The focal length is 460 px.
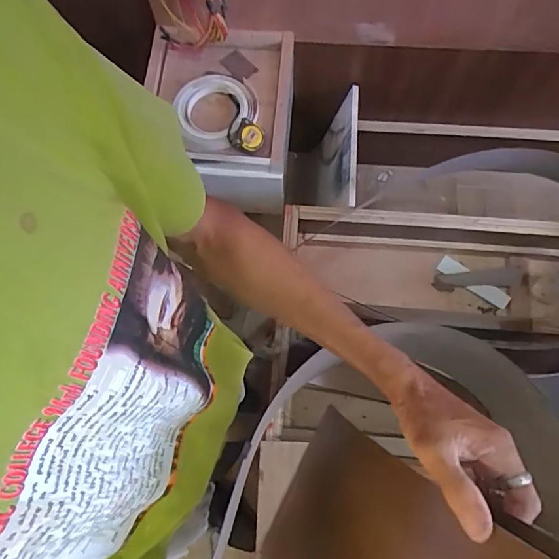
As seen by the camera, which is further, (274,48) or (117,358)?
(274,48)

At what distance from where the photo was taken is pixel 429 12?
4.148 feet

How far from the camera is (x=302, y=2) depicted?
1.07 meters

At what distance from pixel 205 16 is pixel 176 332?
3.229 ft

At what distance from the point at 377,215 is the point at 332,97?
0.58 meters

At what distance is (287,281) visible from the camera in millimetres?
416

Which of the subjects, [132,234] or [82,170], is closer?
[82,170]

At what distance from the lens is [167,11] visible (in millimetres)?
1096

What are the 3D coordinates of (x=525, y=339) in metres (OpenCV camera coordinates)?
(0.593, 0.144, 1.102)

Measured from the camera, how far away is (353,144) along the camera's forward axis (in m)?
1.36

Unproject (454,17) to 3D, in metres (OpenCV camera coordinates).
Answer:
(0.483, -0.723, 1.262)

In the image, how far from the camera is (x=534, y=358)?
1.03 meters

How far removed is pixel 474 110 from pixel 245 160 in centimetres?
85.7

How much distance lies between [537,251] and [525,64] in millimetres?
536

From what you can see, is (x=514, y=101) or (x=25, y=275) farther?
(x=514, y=101)

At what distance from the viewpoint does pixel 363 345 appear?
1.267ft

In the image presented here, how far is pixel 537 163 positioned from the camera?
1.16 metres

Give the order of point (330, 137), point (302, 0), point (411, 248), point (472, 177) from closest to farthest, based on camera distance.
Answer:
point (302, 0)
point (411, 248)
point (330, 137)
point (472, 177)

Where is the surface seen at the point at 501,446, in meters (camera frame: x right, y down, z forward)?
(0.160, 0.121, 0.330)

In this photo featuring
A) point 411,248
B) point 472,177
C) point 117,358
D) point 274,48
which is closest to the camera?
point 117,358

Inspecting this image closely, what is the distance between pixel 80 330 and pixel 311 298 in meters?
0.22

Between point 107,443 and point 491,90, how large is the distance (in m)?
1.50

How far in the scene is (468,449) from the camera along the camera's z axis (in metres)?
0.34
